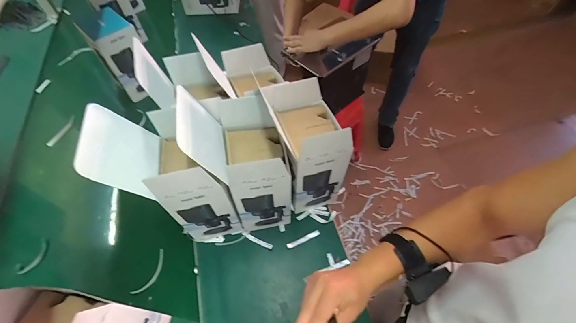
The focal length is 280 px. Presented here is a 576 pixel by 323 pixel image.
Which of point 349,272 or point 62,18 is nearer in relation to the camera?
point 349,272

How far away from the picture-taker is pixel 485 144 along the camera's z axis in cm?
164.1

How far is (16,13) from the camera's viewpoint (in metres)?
1.170

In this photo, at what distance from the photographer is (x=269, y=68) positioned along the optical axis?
0.683m

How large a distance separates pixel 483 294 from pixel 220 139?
0.476 metres

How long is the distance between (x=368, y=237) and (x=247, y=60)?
3.797 ft

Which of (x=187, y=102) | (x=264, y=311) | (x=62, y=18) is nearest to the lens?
(x=187, y=102)

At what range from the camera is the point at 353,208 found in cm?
154.6

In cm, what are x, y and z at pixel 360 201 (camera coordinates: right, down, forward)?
(40.5, 22.2, 156.4)

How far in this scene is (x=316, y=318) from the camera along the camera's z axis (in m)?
0.377

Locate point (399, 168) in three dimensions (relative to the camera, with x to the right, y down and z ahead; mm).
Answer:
(661, 42, 1669)

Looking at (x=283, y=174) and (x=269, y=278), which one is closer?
(x=283, y=174)

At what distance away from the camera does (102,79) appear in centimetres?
152.9

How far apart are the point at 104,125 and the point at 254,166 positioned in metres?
0.257

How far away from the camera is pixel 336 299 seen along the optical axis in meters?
0.388

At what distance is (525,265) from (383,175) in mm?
1423

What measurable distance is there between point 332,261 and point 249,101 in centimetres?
40.8

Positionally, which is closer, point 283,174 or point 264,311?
point 283,174

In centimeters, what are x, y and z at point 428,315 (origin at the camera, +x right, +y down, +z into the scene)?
(20.6, 22.5, 41.2)

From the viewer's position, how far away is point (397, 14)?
2.762 ft

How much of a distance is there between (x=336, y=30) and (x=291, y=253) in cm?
69.9

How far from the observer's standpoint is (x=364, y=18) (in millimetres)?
829

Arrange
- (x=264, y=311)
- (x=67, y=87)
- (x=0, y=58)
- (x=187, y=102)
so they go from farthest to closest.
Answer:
(x=67, y=87)
(x=0, y=58)
(x=264, y=311)
(x=187, y=102)
